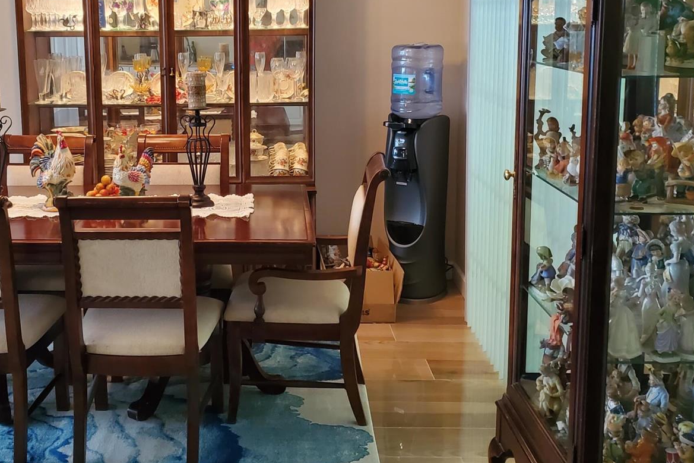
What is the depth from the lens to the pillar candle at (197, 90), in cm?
371.5
